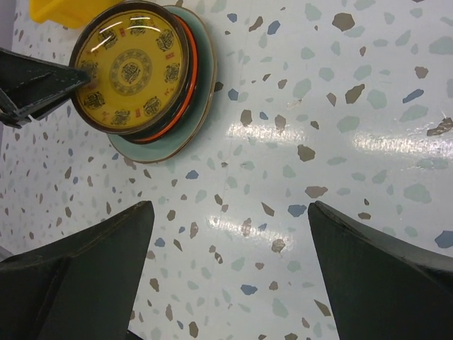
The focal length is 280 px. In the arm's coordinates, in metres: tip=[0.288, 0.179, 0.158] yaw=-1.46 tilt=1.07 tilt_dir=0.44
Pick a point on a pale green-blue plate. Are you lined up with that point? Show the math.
Pale green-blue plate: at (158, 151)
Spot straight below the gripper: (306, 205)
Error right in the picture ≈ -0.173 m
Error up in the picture ≈ 0.066 m
Picture right, in the arm's axes = (cos(yaw), sin(yaw)) = (cos(-1.46), sin(-1.46)) = (0.111, -0.994)
Picture up, in the arm's axes = (-sin(yaw), cos(yaw)) = (0.994, 0.111)
Move = error right · picture right + error up · picture up = -0.173 · (0.111, -0.994) + 0.066 · (0.994, 0.111) = (0.046, 0.179) m
New position = tip + move = (0.288, 0.179) + (0.046, 0.179) = (0.334, 0.358) m
Distance to move = √(0.046² + 0.179²) = 0.185 m
Lined up (within 0.02 m)? 0.185 ≥ 0.02, so no
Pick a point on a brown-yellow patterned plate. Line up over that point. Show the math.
Brown-yellow patterned plate: at (132, 49)
Spot straight below the gripper: (306, 205)
Error right in the picture ≈ -0.174 m
Error up in the picture ≈ 0.178 m
Picture right, in the arm's axes = (cos(yaw), sin(yaw)) = (cos(-1.46), sin(-1.46)) = (0.111, -0.994)
Picture up, in the arm's axes = (-sin(yaw), cos(yaw)) = (0.994, 0.111)
Move = error right · picture right + error up · picture up = -0.174 · (0.111, -0.994) + 0.178 · (0.994, 0.111) = (0.158, 0.193) m
New position = tip + move = (0.288, 0.179) + (0.158, 0.193) = (0.446, 0.372) m
Distance to move = √(0.158² + 0.193²) = 0.249 m
Lined up already (within 0.02 m)? 0.249 ≥ 0.02, so no
